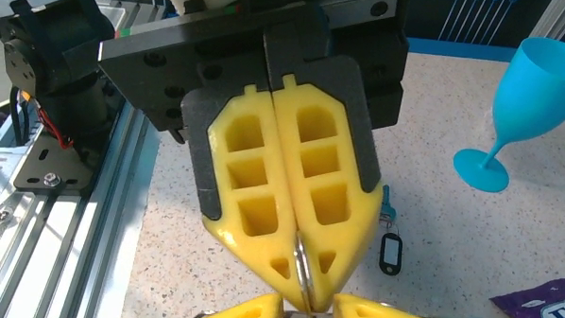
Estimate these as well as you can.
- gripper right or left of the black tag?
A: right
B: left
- B: left
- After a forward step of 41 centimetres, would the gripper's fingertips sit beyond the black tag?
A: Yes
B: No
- A: Yes
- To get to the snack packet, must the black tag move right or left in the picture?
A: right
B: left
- A: right
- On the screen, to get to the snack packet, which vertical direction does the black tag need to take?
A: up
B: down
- B: down
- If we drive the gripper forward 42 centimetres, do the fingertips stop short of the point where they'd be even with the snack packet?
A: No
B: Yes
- A: No
